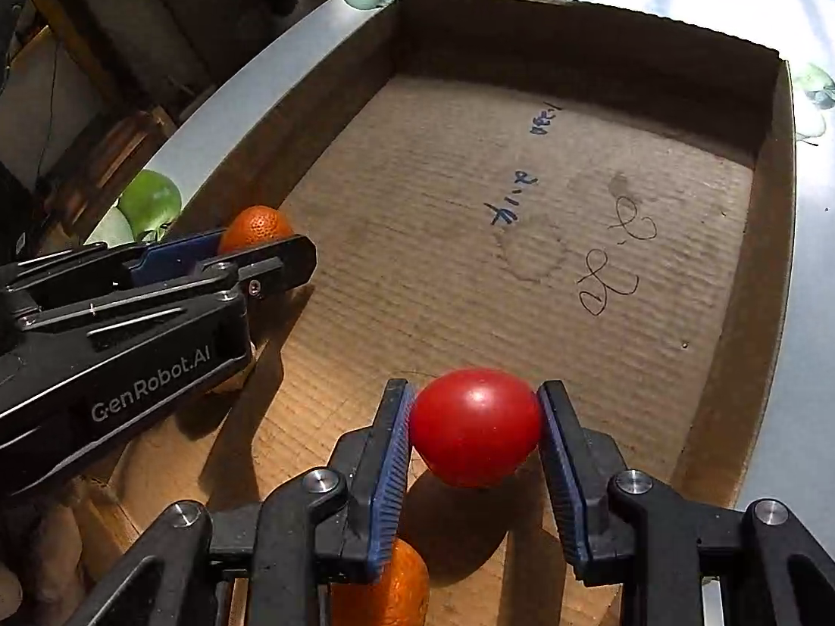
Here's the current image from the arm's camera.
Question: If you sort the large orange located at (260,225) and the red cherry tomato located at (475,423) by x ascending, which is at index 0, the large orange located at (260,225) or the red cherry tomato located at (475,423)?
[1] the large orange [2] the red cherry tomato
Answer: [1]

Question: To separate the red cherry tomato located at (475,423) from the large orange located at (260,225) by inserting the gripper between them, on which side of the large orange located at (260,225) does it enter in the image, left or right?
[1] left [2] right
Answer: [2]

